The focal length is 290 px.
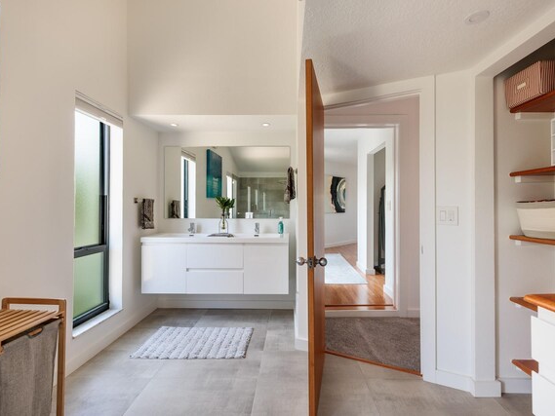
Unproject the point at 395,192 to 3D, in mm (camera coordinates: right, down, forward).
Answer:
(1364, -180, 3291)

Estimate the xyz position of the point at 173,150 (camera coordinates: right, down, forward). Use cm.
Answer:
(-122, -68, 349)

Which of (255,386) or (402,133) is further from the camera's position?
(402,133)

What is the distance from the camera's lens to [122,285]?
278cm

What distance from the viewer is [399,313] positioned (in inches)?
123

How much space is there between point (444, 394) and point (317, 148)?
1757 millimetres

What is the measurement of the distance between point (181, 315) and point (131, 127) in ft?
6.68

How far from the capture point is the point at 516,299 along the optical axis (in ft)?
5.15

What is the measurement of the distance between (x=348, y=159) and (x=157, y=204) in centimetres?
528

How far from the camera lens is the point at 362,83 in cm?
212

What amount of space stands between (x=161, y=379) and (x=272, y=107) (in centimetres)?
238

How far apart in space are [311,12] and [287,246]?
2062mm

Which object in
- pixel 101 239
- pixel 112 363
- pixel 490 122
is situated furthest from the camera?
pixel 101 239

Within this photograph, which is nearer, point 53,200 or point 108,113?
point 53,200

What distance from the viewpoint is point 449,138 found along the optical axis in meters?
1.87

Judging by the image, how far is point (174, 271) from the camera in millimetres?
3004

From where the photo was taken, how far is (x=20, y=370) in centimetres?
129

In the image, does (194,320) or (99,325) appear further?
(194,320)

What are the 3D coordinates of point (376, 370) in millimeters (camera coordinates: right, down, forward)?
(722, 1187, 2091)

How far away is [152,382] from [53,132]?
1.77 meters

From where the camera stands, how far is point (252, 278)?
2.94m

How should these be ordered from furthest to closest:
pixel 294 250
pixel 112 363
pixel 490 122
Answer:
pixel 294 250 > pixel 112 363 > pixel 490 122

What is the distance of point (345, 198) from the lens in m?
8.37
